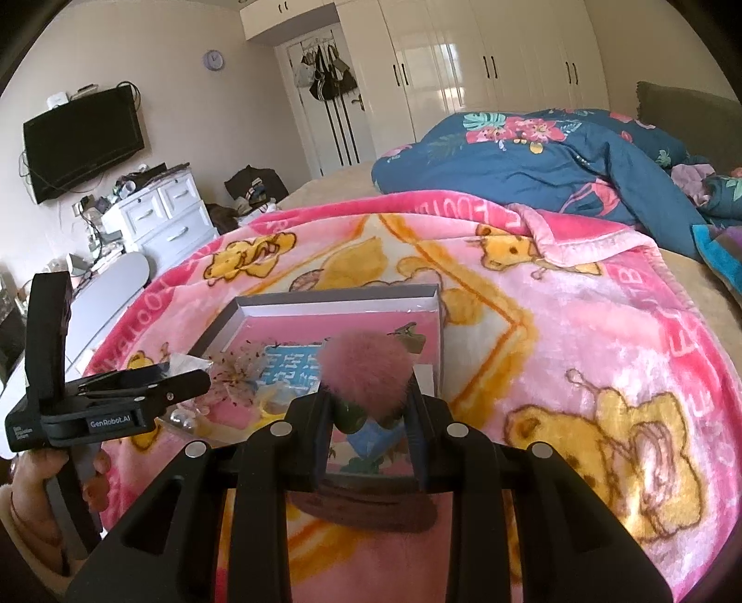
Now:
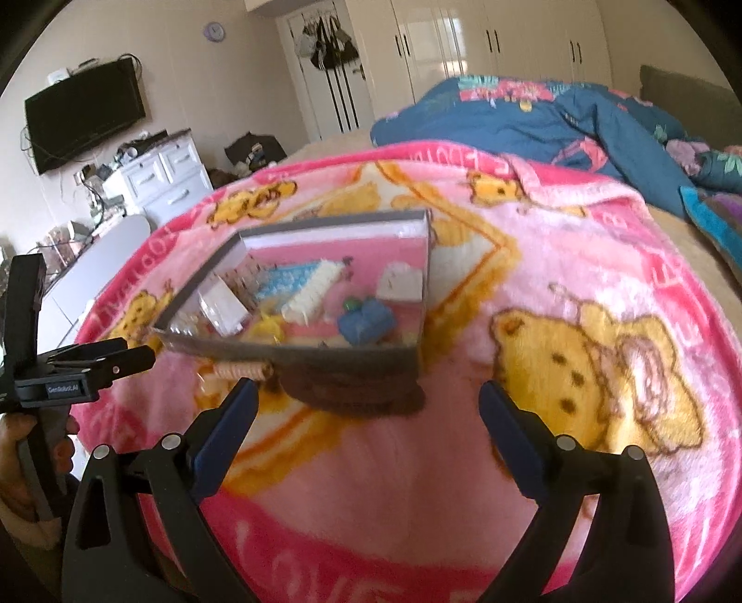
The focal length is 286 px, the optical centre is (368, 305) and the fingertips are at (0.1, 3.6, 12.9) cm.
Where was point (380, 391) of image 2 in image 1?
[392, 512]
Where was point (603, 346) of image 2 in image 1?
[617, 441]
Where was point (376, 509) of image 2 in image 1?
out of view
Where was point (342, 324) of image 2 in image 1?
[350, 437]
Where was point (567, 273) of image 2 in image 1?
[584, 355]
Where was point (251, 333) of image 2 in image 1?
[253, 432]
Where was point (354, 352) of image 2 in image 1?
[363, 468]
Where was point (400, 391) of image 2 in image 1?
[412, 511]
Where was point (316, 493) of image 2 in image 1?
[333, 597]
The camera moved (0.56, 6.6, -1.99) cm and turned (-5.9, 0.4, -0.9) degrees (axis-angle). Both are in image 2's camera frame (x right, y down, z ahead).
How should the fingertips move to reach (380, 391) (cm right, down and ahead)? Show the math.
In image 1: (392, 512)
Lens distortion: too large to triangulate
Depth by eye ≈ 19.7 cm
Right of the camera ≈ 0.9 cm
Down from the camera ≈ 6.2 cm
Offset = (right, down, depth) − fingertips = (0.9, 6.2, 19.7) − (0.1, 3.6, 12.9) = (0.8, 2.6, 6.8) cm
Would closing now pinch that exact spot? no
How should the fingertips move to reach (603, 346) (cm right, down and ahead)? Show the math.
In image 1: (617, 441)
Lens distortion: too large to triangulate
Depth by eye ≈ 18.2 cm
Right of the camera ≈ 20.2 cm
Down from the camera ≈ 3.5 cm
Offset = (right, down, depth) − fingertips = (20.2, 3.5, 18.2) − (0.1, 3.6, 12.9) = (20.1, -0.1, 5.3) cm
Would closing now pinch that exact spot? no
